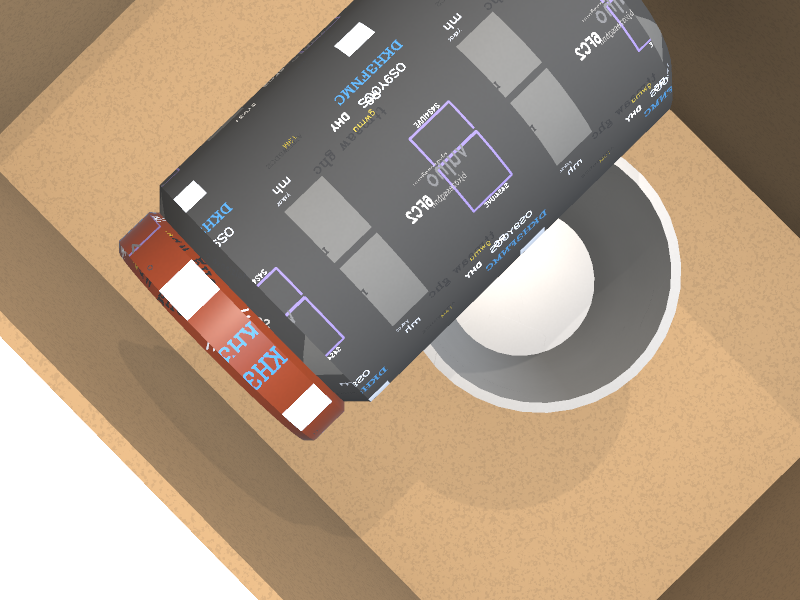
In three-dimensional space, how far apart are the spot at (15, 93) and the jar at (391, 185) (centimeters)? A rough figure will do. Answer in a sentence.

Taking depth into account, the spot at (15, 93) and the jar at (391, 185) are 21 centimetres apart.

From where this photo was taken, how far away is the jar at (391, 185) (centimeters)? A rough figure will do. Answer in a sentence.

From the viewpoint of this photo, the jar at (391, 185) is 32 centimetres away.

When you look at this picture and think about how far things are from the camera, which would you say is nearer, the spot at (678, 492) or the spot at (374, 301)? Answer in a sentence.

Comparing the spot at (678, 492) with the spot at (374, 301), the nearer to the camera is the spot at (374, 301).

closest to cam between the spot at (598, 405) and the spot at (391, 238)? Answer in a sentence.

Out of the spot at (598, 405) and the spot at (391, 238), closest to the camera is the spot at (391, 238).

